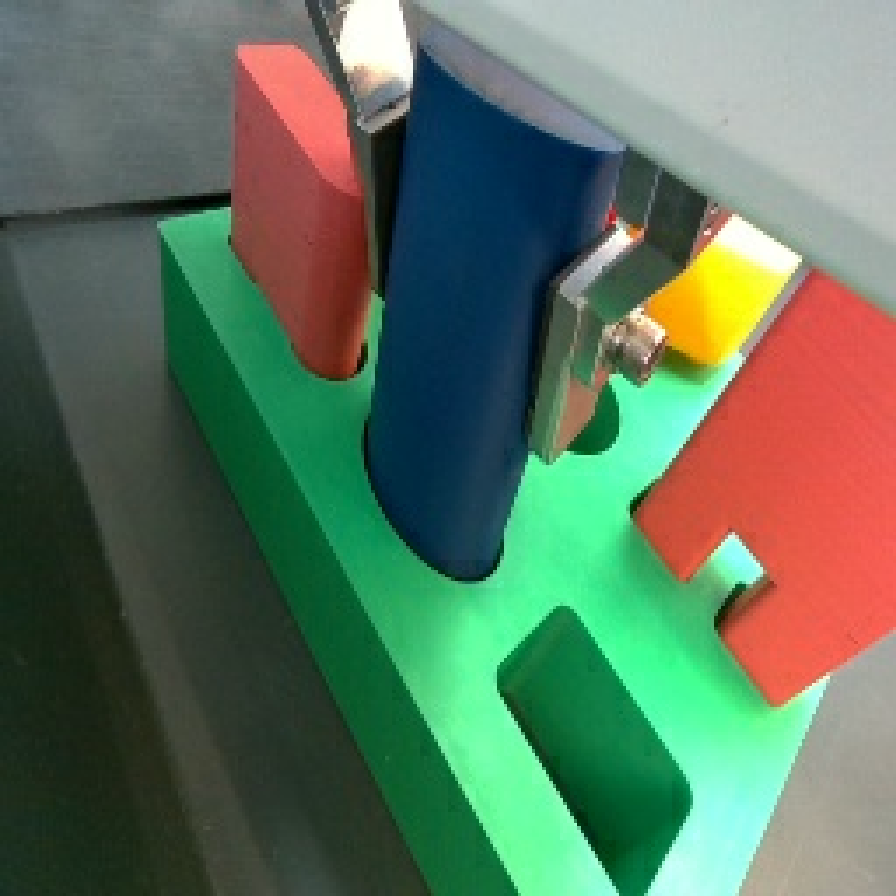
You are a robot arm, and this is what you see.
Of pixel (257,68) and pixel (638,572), pixel (257,68) is higher.
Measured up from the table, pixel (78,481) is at 0 millimetres.
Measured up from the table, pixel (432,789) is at 34 millimetres.
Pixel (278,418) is 50 millimetres above the table.
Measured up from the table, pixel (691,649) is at 49 millimetres.
